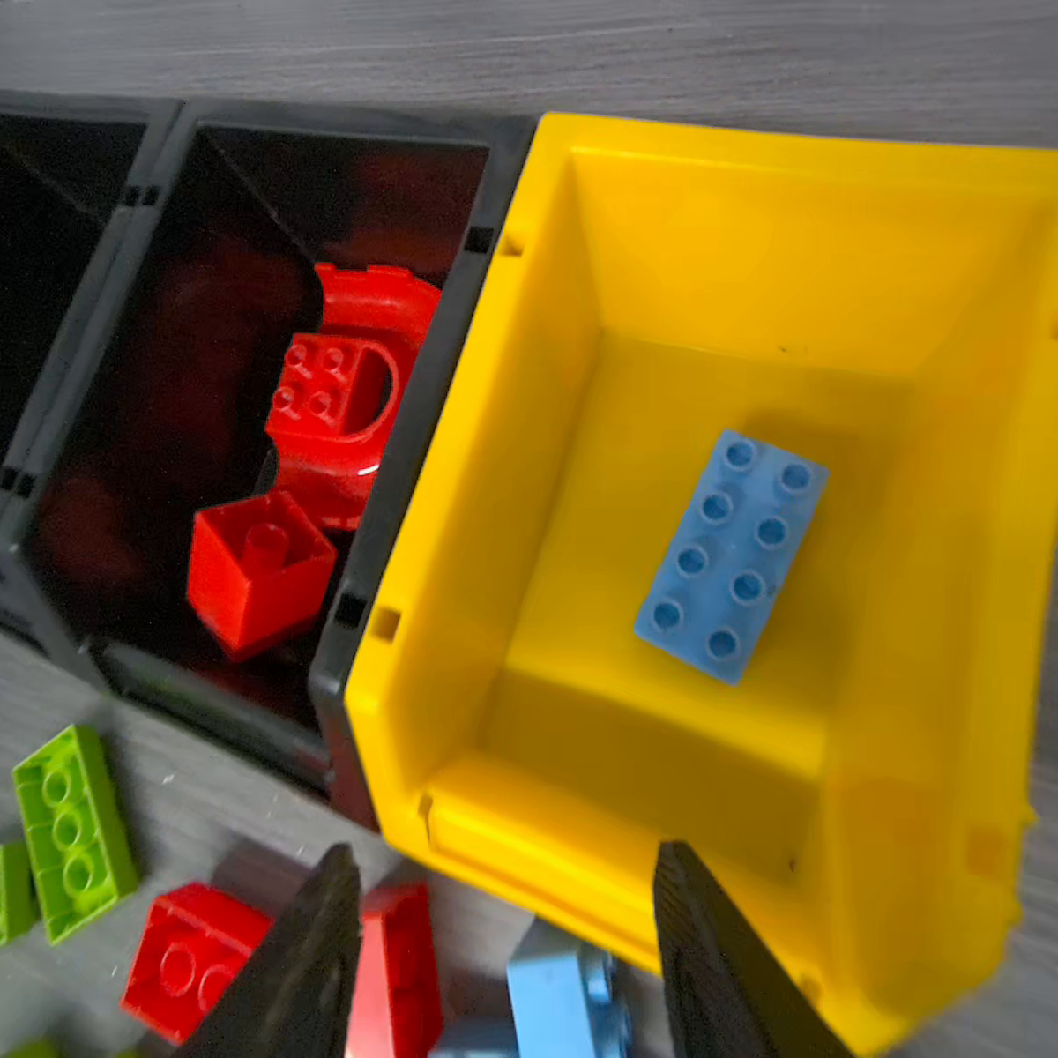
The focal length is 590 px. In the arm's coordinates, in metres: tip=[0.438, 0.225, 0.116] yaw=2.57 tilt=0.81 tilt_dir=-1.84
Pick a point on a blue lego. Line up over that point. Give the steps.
Blue lego: pixel (569, 1011)
Spot straight below the gripper: (576, 820)
Gap right in the image ≈ -0.005 m
Gap up in the image ≈ -0.042 m
Image right, in the arm's axes = (cos(yaw), sin(yaw)) = (cos(2.57), sin(2.57)) = (-0.841, 0.541)
Image up, in the arm's axes = (-sin(yaw), cos(yaw)) = (-0.541, -0.841)
Move = gap right · image right + gap up · image up = -0.005 · (-0.841, 0.541) + (-0.042) · (-0.541, -0.841) = (0.027, 0.033) m
Target = tip + move = (0.438, 0.225) + (0.027, 0.033) = (0.465, 0.258) m
Length of the move = √(0.027² + 0.033²) = 0.043 m
Lined up already (within 0.02 m)? 0.043 ≥ 0.02, so no
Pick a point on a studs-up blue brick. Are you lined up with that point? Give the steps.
Studs-up blue brick: pixel (733, 548)
Spot straight below the gripper: (576, 820)
Gap right in the image ≈ 0.045 m
Gap up in the image ≈ 0.065 m
Image right, in the arm's axes = (cos(yaw), sin(yaw)) = (cos(2.57), sin(2.57)) = (-0.841, 0.541)
Image up, in the arm's axes = (-sin(yaw), cos(yaw)) = (-0.541, -0.841)
Move = gap right · image right + gap up · image up = 0.045 · (-0.841, 0.541) + 0.065 · (-0.541, -0.841) = (-0.073, -0.030) m
Target = tip + move = (0.438, 0.225) + (-0.073, -0.030) = (0.365, 0.195) m
Length of the move = √((-0.073)² + (-0.030)²) = 0.079 m
Lined up (within 0.02 m)? 0.079 ≥ 0.02, so no
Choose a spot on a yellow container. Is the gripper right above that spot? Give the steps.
Yellow container: pixel (845, 299)
Spot straight below the gripper: (576, 820)
Gap right in the image ≈ 0.078 m
Gap up in the image ≈ 0.120 m
Image right, in the arm's axes = (cos(yaw), sin(yaw)) = (cos(2.57), sin(2.57)) = (-0.841, 0.541)
Image up, in the arm's axes = (-sin(yaw), cos(yaw)) = (-0.541, -0.841)
Move = gap right · image right + gap up · image up = 0.078 · (-0.841, 0.541) + 0.120 · (-0.541, -0.841) = (-0.131, -0.059) m
Target = tip + move = (0.438, 0.225) + (-0.131, -0.059) = (0.307, 0.166) m
Length of the move = √((-0.131)² + (-0.059)²) = 0.144 m
Lined up (within 0.02 m)? 0.144 ≥ 0.02, so no
